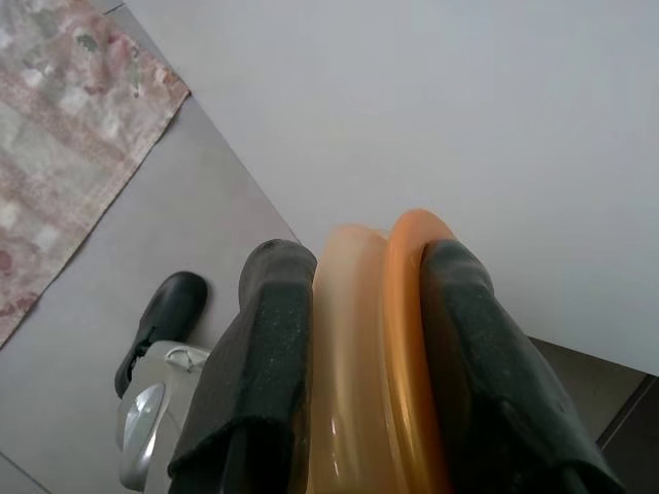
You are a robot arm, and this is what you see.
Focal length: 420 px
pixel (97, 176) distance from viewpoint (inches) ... 22.5
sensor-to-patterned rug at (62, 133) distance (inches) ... 21.8
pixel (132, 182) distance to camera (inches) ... 23.1
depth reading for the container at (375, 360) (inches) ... 2.9
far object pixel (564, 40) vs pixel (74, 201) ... pixel (74, 201)
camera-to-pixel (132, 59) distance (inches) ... 22.7
